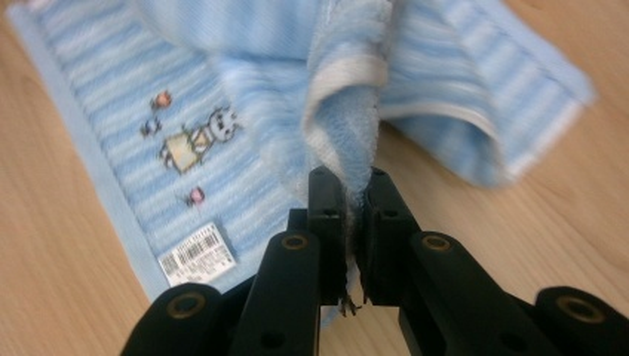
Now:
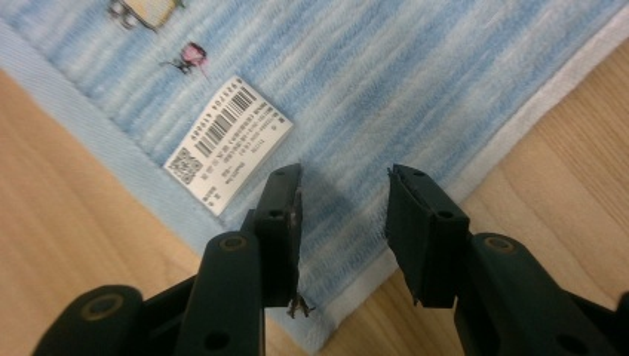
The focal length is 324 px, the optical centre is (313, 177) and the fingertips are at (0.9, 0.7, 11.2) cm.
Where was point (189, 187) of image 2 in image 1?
[168, 278]
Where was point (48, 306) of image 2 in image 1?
out of view
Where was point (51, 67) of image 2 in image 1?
[113, 175]
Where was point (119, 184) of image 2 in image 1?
[127, 262]
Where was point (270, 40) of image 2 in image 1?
[240, 201]
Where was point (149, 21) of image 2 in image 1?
[179, 166]
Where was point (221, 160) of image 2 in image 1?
[189, 270]
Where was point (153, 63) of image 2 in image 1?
[172, 193]
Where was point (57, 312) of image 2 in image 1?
out of view
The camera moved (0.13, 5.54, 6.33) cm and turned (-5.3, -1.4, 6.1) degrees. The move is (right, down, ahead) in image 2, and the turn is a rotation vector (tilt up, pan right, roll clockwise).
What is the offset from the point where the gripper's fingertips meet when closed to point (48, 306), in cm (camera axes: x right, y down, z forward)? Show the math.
Same point in image 1: out of view, so can't triangulate
Depth ≈ 11.8 cm
Right of the camera = (x - centre x) * depth / focal length = (48 - 313) * 11.8 / 324 = -9.7 cm
Down from the camera = (y - centre y) * depth / focal length = (306 - 177) * 11.8 / 324 = 4.7 cm
Offset = (right, down, depth) - fingertips = (-9.7, 4.7, 11.8) - (0.9, 0.7, 11.2) = (-10.6, 4.0, 0.6) cm
Would the fingertips close on that exact spot? no
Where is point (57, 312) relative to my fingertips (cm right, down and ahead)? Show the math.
Same point in image 1: out of view, so can't triangulate
Depth ≈ 11.8 cm
Right of the camera ≈ -9.5 cm
Down from the camera ≈ 5.0 cm
Offset = (right, down, depth) - fingertips = (-9.5, 5.0, 11.8) - (0.9, 0.7, 11.2) = (-10.4, 4.3, 0.6) cm
Would the fingertips close on that exact spot? no
